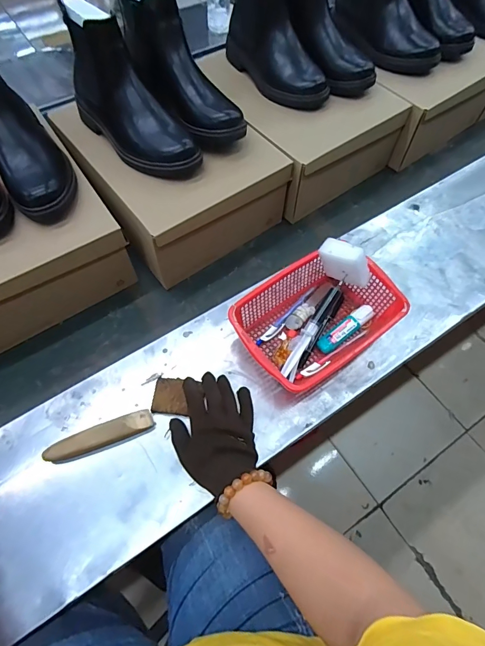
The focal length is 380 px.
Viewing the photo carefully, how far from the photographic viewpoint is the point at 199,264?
630 millimetres

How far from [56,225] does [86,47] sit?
0.242 meters

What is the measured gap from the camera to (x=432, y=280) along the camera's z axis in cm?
62.4

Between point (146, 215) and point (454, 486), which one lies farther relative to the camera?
point (454, 486)

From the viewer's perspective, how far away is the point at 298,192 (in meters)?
0.630

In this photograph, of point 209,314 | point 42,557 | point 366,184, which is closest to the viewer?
point 42,557

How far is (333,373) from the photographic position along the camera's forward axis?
545mm

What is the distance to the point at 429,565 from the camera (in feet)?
3.586

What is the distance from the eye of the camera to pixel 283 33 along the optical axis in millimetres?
629

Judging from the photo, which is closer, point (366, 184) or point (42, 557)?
point (42, 557)

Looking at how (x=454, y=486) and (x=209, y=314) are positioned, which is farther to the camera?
(x=454, y=486)

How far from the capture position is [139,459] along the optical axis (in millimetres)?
484

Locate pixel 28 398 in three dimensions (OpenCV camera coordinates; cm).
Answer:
(-30.8, 10.9, 54.7)

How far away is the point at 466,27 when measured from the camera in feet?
2.239

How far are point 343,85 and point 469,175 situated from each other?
0.299 metres

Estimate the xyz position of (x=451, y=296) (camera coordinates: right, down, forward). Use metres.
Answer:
(0.335, -0.043, 0.608)

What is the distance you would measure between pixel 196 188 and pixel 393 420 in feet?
3.502

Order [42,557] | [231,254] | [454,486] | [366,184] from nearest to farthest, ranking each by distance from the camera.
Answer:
[42,557] → [231,254] → [366,184] → [454,486]

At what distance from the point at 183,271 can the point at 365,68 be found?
0.463 meters

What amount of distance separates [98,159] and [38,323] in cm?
27.4

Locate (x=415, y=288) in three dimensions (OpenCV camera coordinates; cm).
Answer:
(28.0, -5.6, 61.6)

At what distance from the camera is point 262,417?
513mm

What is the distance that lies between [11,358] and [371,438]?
1085mm
